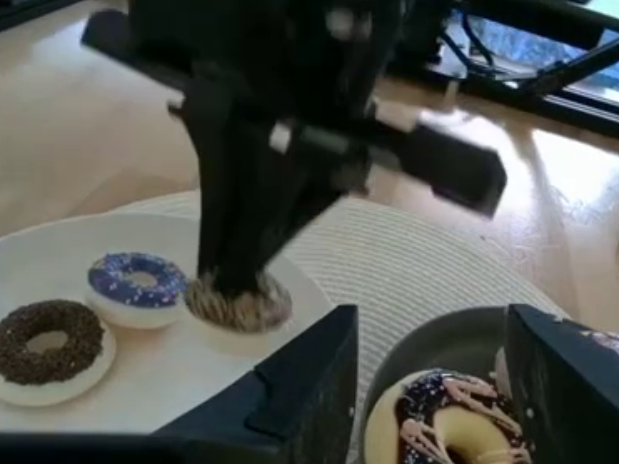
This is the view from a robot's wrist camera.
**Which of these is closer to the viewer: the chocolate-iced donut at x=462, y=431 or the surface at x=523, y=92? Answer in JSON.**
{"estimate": "chocolate-iced donut at x=462, y=431"}

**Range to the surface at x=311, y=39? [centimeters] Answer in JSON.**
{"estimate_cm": 16.6}

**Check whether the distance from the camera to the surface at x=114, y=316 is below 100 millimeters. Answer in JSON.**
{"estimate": false}

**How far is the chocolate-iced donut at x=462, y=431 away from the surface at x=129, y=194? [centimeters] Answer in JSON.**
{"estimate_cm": 25.7}

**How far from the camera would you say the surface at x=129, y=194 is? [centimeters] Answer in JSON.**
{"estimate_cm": 36.7}

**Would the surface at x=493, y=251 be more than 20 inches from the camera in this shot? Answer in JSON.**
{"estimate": false}

